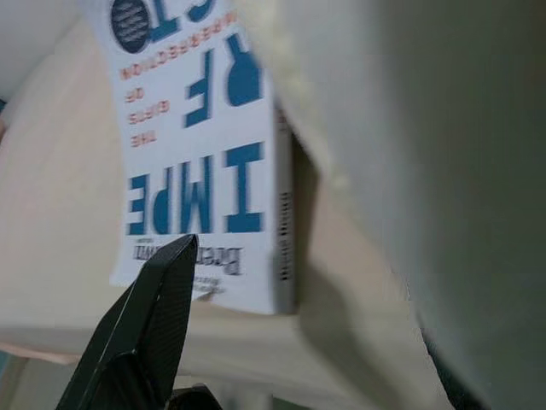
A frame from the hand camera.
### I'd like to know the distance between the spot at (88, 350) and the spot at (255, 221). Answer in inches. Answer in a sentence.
Measured in 3D, the distance from the spot at (88, 350) to the spot at (255, 221) is 3.0 inches.

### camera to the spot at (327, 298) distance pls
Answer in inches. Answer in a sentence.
The camera is separated from the spot at (327, 298) by 5.0 inches.

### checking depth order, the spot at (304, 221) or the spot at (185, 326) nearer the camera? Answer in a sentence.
The spot at (304, 221) and the spot at (185, 326) differ in depth, and the closer of them is the spot at (185, 326).

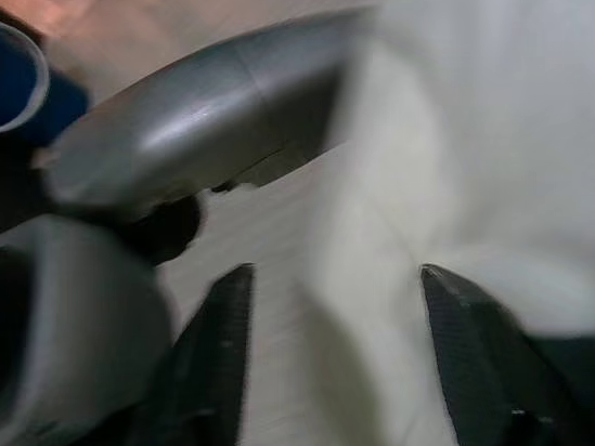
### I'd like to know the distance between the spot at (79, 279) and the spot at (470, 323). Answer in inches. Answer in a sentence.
Measured in 3D, the distance from the spot at (79, 279) to the spot at (470, 323) is 6.0 inches.

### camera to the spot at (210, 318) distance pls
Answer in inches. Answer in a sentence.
The camera is separated from the spot at (210, 318) by 3.5 inches.

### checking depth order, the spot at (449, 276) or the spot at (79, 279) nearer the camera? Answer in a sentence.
The spot at (449, 276) and the spot at (79, 279) differ in depth, and the closer of them is the spot at (449, 276).

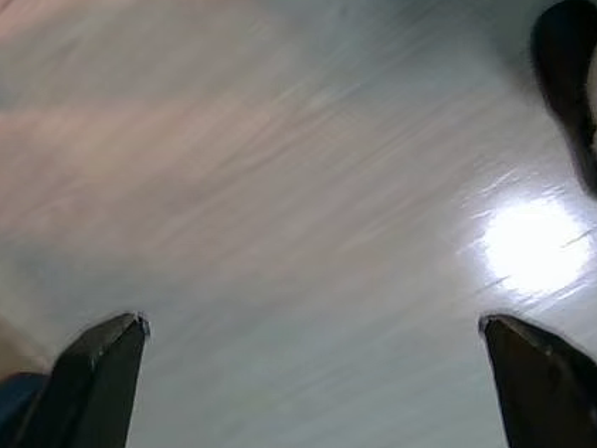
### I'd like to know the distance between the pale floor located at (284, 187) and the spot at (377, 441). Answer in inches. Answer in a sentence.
Measured in 3D, the distance from the pale floor located at (284, 187) to the spot at (377, 441) is 10.8 inches.

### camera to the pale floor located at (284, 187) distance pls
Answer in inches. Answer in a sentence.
The camera is separated from the pale floor located at (284, 187) by 21.8 inches.

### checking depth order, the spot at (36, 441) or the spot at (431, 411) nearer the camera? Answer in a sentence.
The spot at (36, 441) and the spot at (431, 411) differ in depth, and the closer of them is the spot at (36, 441).

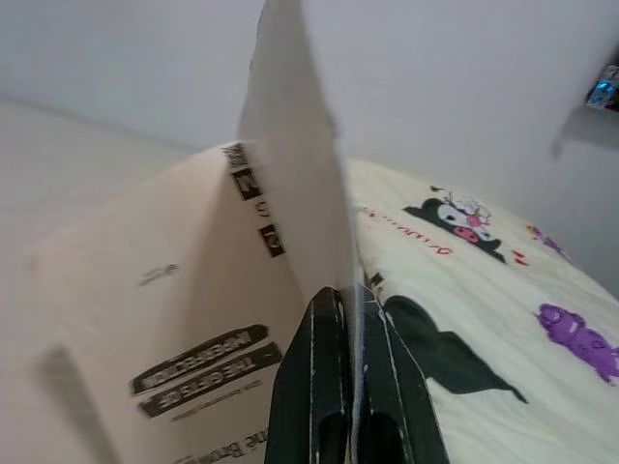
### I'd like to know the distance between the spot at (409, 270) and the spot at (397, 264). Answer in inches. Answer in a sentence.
Measured in 3D, the distance from the spot at (409, 270) to the spot at (397, 264) is 0.6 inches.

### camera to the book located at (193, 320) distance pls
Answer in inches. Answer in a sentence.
The camera is separated from the book located at (193, 320) by 5.8 inches.

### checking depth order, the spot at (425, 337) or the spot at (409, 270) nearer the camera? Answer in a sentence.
The spot at (425, 337) and the spot at (409, 270) differ in depth, and the closer of them is the spot at (425, 337).

